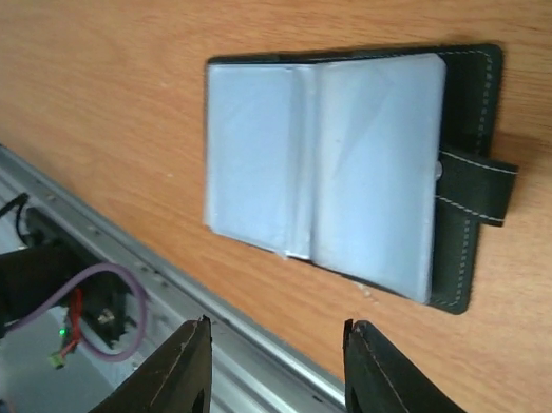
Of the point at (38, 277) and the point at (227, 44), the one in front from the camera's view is the point at (227, 44).
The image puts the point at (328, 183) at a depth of 8 in.
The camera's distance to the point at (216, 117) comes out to 9 in.
